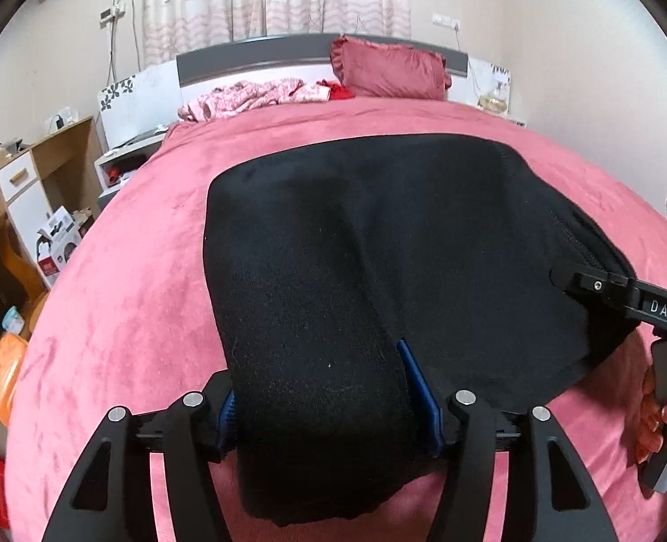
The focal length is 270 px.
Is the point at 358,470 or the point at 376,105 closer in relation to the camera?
the point at 358,470

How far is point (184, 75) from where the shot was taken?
1048 millimetres

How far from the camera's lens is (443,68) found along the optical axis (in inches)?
52.63

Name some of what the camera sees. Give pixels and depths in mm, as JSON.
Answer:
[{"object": "pink bed cover", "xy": [130, 270], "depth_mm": 218}, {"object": "dark red pillow", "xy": [388, 70], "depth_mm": 1231}]

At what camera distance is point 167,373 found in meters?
0.140

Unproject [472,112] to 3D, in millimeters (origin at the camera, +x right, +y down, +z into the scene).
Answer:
(711, -819, 1108)

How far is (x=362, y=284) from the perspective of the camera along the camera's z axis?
0.137 metres

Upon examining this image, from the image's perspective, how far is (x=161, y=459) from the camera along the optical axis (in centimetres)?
10.1

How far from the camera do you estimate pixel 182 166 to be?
0.440m

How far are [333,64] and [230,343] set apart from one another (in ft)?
5.442

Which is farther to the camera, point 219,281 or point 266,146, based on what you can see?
point 266,146

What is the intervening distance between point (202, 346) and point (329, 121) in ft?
2.118

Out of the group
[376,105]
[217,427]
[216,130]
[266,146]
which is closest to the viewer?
[217,427]

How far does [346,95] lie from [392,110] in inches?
18.72

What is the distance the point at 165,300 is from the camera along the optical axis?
0.186 metres

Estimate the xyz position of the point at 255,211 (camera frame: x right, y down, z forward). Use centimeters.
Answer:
(-5.0, -3.9, 17.1)

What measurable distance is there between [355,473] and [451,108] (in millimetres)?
1436

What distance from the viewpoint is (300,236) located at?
0.153m
